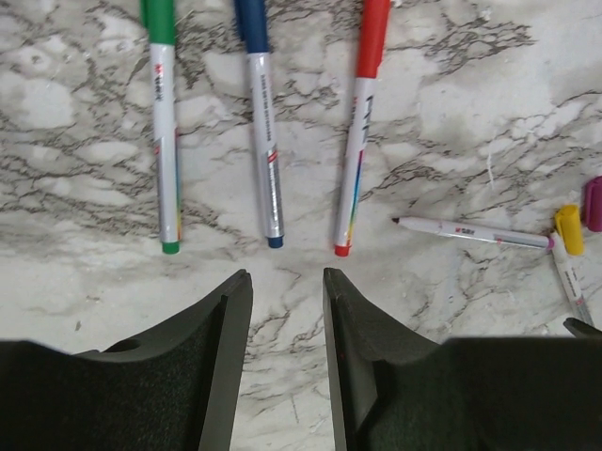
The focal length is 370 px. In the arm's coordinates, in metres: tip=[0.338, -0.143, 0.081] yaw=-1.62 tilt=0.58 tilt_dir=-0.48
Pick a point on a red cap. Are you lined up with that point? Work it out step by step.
Red cap: pixel (374, 18)
Spot straight below the gripper: (262, 228)
Gap right in the image ≈ 0.057 m
Gap up in the image ≈ 0.104 m
Image right, in the arm's axes = (cos(yaw), sin(yaw)) = (cos(-1.62), sin(-1.62)) = (-0.049, -0.999)
Image up, in the arm's axes = (-sin(yaw), cos(yaw)) = (0.999, -0.049)
Move = gap right * image right + gap up * image up = 0.057 * (-0.049, -0.999) + 0.104 * (0.999, -0.049) = (0.101, -0.062) m
New position = tip + move = (0.338, -0.143) + (0.101, -0.062) = (0.439, -0.205) m
Distance to move = sqrt(0.101^2 + (-0.062)^2) = 0.119 m
Lined up (within 0.02 m)? 0.119 >= 0.02, so no
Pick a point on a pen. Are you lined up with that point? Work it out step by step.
Pen: pixel (251, 21)
Spot straight below the gripper: (262, 228)
Gap right in the image ≈ -0.002 m
Gap up in the image ≈ 0.100 m
Image right, in the arm's axes = (cos(yaw), sin(yaw)) = (cos(-1.62), sin(-1.62)) = (-0.049, -0.999)
Image up, in the arm's axes = (-sin(yaw), cos(yaw)) = (0.999, -0.049)
Move = gap right * image right + gap up * image up = -0.002 * (-0.049, -0.999) + 0.100 * (0.999, -0.049) = (0.100, -0.003) m
New position = tip + move = (0.338, -0.143) + (0.100, -0.003) = (0.438, -0.146) m
Distance to move = sqrt(0.100^2 + (-0.003)^2) = 0.100 m
Lined up (within 0.02 m)? 0.100 >= 0.02, so no
